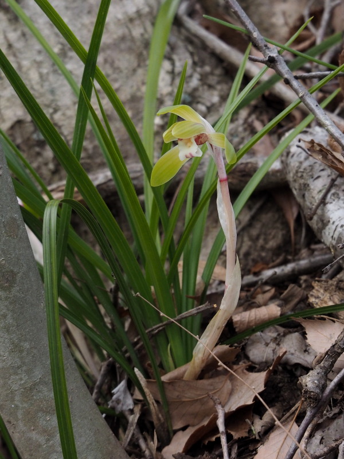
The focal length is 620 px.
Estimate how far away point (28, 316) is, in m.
0.358
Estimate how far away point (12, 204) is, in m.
0.355
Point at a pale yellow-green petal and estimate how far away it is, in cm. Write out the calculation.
Pixel: (183, 112)
Opposite edges: (161, 108), (202, 118)
Size in pixels = sqrt((202 - 161)^2 + (118 - 108)^2) = 42 px
True size: about 2.5 cm
Depth = focal length * true size / size in pixels = 620 * 2.5 / 42 = 36.9 cm
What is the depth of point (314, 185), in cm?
51.1
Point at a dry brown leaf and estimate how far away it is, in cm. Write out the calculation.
Pixel: (192, 398)
Opposite edges: (156, 399), (231, 391)
Size in pixels = sqrt((231 - 156)^2 + (399 - 391)^2) = 75 px
True size: about 5.3 cm
Depth = focal length * true size / size in pixels = 620 * 5.3 / 75 = 43.8 cm
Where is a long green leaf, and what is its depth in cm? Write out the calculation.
Pixel: (118, 280)
Opposite edges: (67, 199), (168, 417)
Size in pixels = sqrt((168 - 67)^2 + (417 - 199)^2) = 240 px
True size: about 15.6 cm
Depth = focal length * true size / size in pixels = 620 * 15.6 / 240 = 40.3 cm
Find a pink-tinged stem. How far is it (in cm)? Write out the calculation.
Pixel: (227, 212)
Opposite edges: (218, 147), (226, 285)
Size in pixels = sqrt((226 - 218)^2 + (285 - 147)^2) = 138 px
True size: about 8.5 cm
Depth = focal length * true size / size in pixels = 620 * 8.5 / 138 = 38.2 cm
